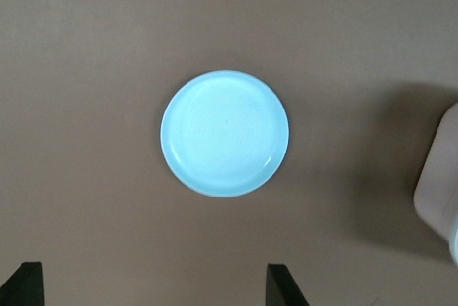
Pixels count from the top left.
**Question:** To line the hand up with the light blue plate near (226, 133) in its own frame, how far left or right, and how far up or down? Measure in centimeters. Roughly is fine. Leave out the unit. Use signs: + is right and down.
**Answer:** (+8, -4)

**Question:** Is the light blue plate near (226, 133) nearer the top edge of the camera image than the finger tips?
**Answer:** yes

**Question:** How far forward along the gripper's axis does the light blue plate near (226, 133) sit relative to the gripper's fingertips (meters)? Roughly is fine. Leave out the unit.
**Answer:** 0.41

